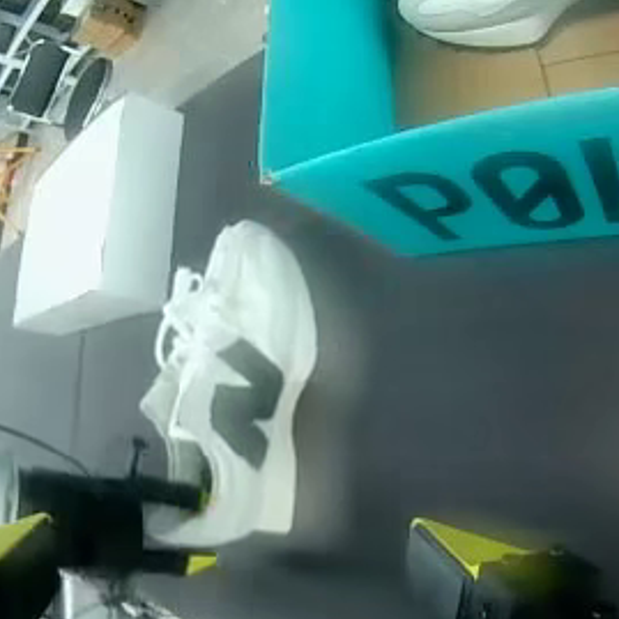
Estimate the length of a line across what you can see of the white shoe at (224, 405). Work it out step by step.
Physical size ≈ 28.5 cm
Opposite edges: (204, 546), (251, 225)
Size in pixels = √((251 - 204)² + (546 - 225)²) = 324 px
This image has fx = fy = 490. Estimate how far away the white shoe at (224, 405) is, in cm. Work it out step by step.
Distance = focal length × physical size / size in pixels = 490 × 28.5 / 324 = 43.1 cm
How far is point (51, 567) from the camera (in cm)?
11.3
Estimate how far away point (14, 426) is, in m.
1.096
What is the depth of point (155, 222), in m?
0.606
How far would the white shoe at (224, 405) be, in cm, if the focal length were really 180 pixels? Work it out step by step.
Distance = focal length × physical size / size in pixels = 180 × 28.5 / 324 = 15.8 cm
